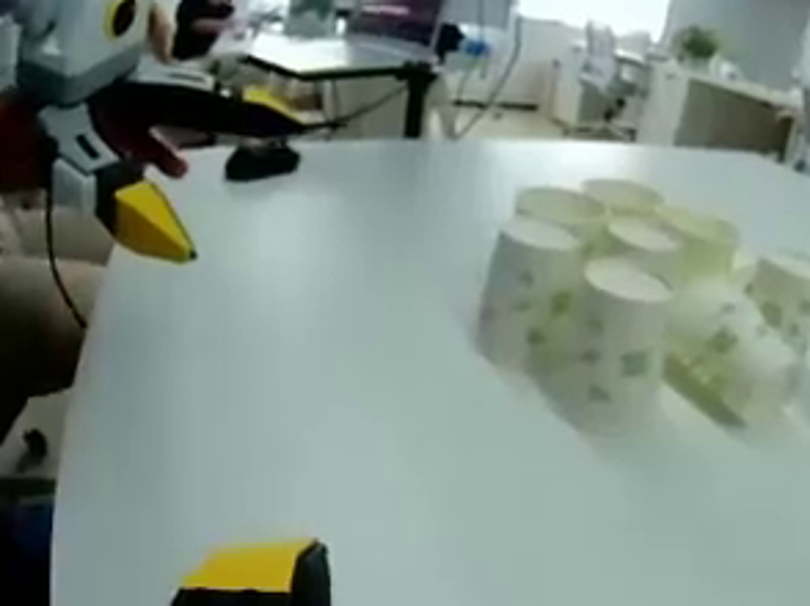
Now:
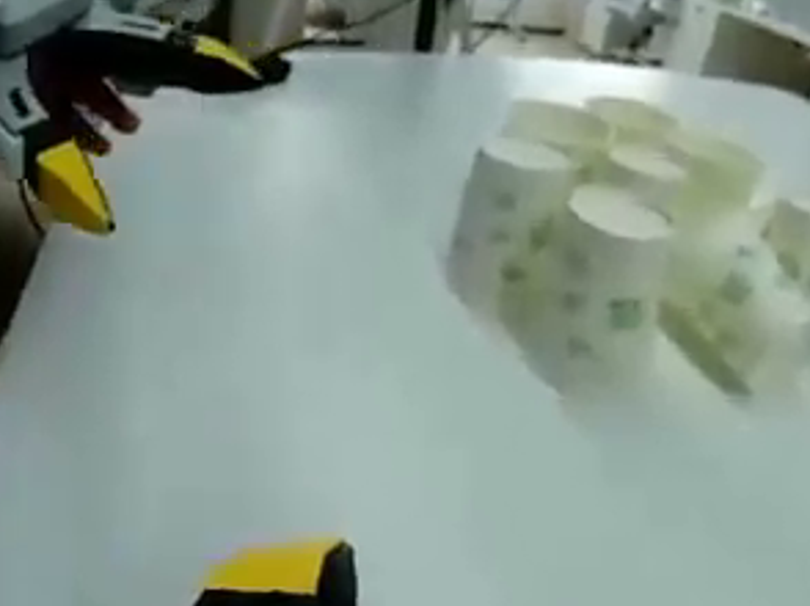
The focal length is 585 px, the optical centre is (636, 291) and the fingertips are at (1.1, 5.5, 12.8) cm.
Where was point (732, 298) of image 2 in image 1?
[720, 348]
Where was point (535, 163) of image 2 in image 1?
[550, 243]
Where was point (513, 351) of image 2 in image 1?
[538, 399]
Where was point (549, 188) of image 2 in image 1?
[565, 263]
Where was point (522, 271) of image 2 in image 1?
[543, 334]
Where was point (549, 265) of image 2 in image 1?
[569, 327]
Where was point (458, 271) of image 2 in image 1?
[485, 336]
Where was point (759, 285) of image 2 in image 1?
[743, 335]
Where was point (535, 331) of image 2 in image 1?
[558, 382]
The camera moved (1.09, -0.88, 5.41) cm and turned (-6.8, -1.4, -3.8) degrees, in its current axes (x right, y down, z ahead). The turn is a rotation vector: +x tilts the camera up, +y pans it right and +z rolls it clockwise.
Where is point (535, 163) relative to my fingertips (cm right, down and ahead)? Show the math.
In image 1: (550, 243)
Lens distortion: small
Without the rotation = (550, 243) rotated by (6.8, 1.4, 3.8) degrees = (569, 167)
Parallax in x = 569 - 535 = 34 px
Pixels from centre = 569 - 636 = -67 px
Depth = (focal length × move right - pixels from centre × move ahead) / parallax = (585 × 1.09 - (-67) × 5.41) / 34 = (637.65 - (-362.47)) / 34 = 1000.12 / 34 = 29.4 cm
Right of the camera ≈ -5.2 cm
Down from the camera ≈ -6.6 cm
From the fingertips = (right, down, depth) - fingertips = (-5.2, -6.6, 29.4) - (1.1, 5.5, 12.8) = (-6.3, -12.1, 16.6) cm
If I closed now, would that point be between the fingertips? no
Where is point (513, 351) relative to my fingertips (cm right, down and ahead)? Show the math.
In image 1: (538, 399)
Lens distortion: small
Without the rotation = (538, 399) rotated by (6.8, 1.4, 3.8) degrees = (549, 322)
Parallax in x = 549 - 513 = 36 px
Pixels from centre = 549 - 636 = -87 px
Depth = (focal length × move right - pixels from centre × move ahead) / parallax = (585 × 1.09 - (-87) × 5.41) / 36 = (637.65 - (-470.67)) / 36 = 1108.32 / 36 = 30.8 cm
Right of the camera = (x - centre x) × depth / focal length = (513 - 636) × 30.8 / 585 = -6.5 cm
Down from the camera = (y - centre y) × depth / focal length = (351 - 291) × 30.8 / 585 = 3.2 cm
From the fingertips = (right, down, depth) - fingertips = (-6.5, 3.2, 30.8) - (1.1, 5.5, 12.8) = (-7.6, -2.3, 18.0) cm
If I closed now, would that point be between the fingertips? no
